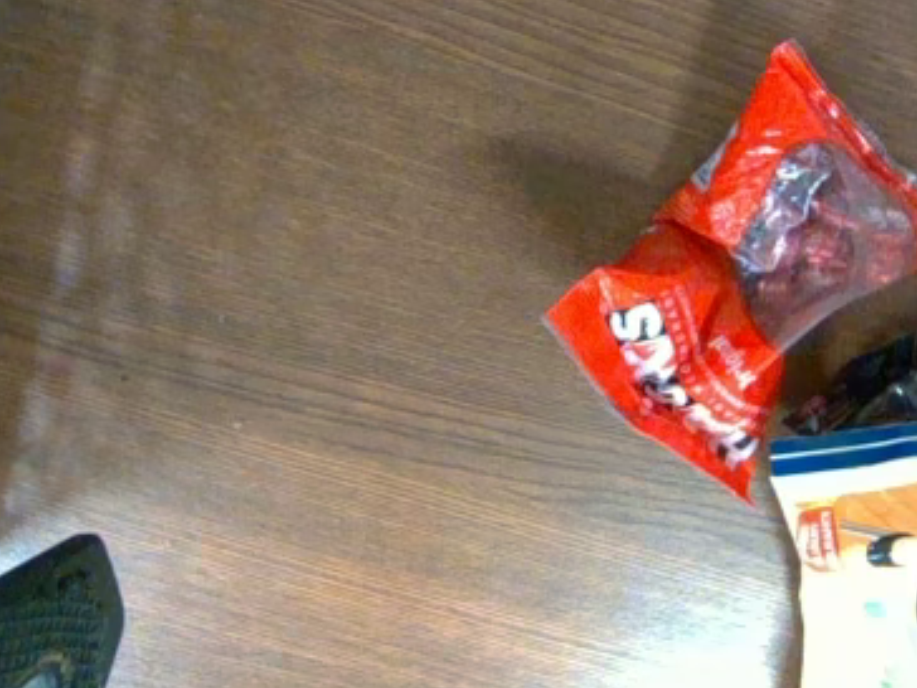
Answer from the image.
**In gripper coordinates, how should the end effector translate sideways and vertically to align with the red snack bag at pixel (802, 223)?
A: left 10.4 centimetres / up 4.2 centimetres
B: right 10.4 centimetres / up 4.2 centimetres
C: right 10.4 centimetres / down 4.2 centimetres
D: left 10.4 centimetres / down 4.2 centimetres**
C

